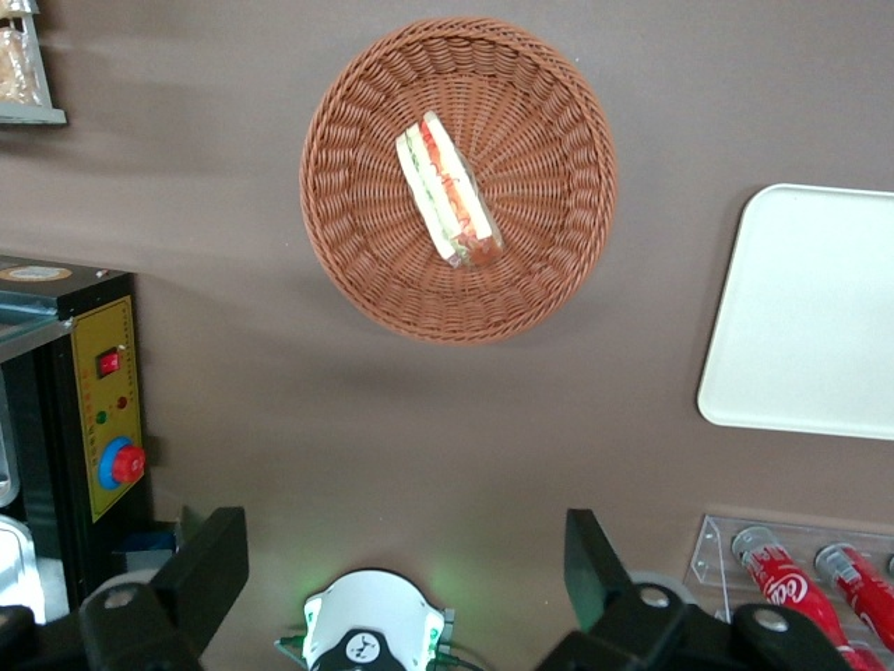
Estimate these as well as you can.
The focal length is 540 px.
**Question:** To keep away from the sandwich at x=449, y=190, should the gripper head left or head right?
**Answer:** left

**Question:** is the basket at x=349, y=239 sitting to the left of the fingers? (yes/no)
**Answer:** Yes

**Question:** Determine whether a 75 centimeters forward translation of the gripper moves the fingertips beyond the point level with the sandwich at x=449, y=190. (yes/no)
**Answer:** Yes

